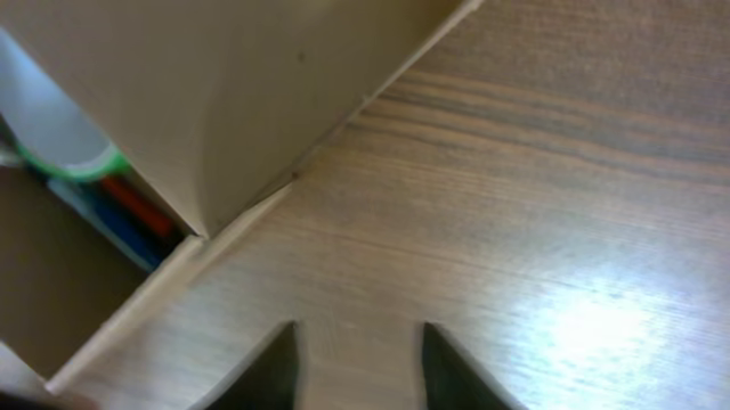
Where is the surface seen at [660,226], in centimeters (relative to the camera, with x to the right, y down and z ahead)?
(16.0, 1.2, 19.5)

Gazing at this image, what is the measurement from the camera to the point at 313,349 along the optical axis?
0.878ft

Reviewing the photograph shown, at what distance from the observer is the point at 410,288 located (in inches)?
9.33

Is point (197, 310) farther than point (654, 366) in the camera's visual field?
Yes

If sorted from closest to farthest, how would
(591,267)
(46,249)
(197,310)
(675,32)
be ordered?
(675,32) → (591,267) → (46,249) → (197,310)

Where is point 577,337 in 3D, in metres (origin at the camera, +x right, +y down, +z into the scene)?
(0.132, 0.082, 0.224)

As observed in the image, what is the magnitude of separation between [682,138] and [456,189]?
0.112 metres

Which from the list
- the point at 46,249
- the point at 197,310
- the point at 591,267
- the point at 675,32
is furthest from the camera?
the point at 197,310

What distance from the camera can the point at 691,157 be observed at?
18.3 cm

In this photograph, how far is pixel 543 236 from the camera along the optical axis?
0.688 ft

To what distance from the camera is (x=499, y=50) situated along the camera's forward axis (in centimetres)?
18.7

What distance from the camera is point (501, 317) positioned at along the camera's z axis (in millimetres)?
230

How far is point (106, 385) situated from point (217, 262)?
18.8 centimetres

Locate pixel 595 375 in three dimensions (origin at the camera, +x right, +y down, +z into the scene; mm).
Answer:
(146, 107, 229)

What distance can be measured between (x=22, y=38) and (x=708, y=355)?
1.156 ft

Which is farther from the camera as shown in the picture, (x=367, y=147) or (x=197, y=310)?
(x=197, y=310)

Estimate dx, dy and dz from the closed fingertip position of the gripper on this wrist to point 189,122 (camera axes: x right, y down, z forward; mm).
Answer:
(-62, -64, 39)

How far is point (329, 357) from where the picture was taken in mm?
267

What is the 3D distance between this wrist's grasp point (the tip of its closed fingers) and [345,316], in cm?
16.4

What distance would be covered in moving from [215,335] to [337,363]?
0.320 feet

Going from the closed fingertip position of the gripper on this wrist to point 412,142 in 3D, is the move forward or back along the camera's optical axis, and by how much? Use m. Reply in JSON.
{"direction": "forward", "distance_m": 0.115}

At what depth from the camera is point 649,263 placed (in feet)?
0.663

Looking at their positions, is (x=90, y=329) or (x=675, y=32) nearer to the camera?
(x=675, y=32)

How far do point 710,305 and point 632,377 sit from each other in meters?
0.061

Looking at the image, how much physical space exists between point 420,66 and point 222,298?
8.24 inches

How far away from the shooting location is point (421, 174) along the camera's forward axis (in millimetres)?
214

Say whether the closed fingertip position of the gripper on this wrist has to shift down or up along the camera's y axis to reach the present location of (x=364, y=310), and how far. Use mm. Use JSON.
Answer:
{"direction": "down", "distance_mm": 37}
